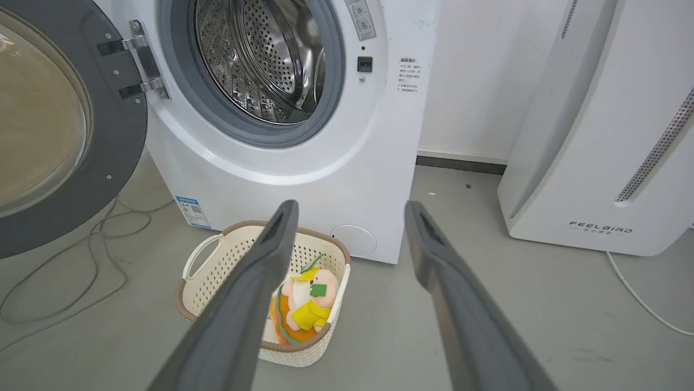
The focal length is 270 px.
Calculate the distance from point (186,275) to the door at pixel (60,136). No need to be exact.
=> roughly 12 inches
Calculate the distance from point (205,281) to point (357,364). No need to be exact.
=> roughly 14 inches
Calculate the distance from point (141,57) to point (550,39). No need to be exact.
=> roughly 38 inches
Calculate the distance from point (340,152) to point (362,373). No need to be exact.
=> roughly 17 inches
